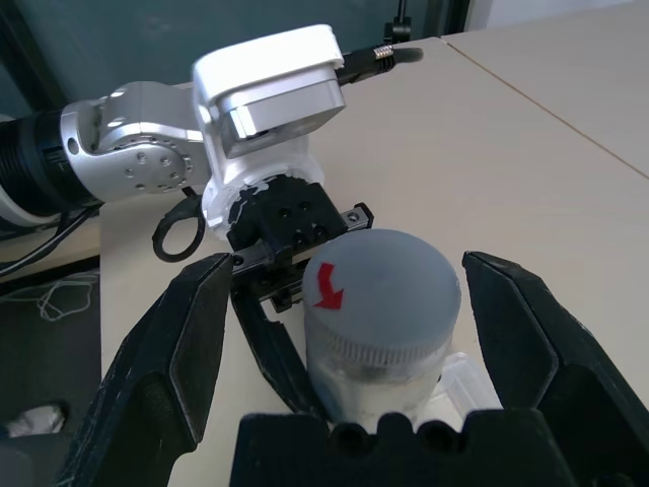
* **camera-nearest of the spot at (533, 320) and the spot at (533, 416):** the spot at (533, 416)
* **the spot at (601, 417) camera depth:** 7 cm
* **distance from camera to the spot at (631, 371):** 27 cm
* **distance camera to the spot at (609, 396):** 7 cm
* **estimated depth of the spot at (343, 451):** 6 cm
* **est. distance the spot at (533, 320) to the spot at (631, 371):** 25 cm
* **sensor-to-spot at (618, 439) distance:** 7 cm
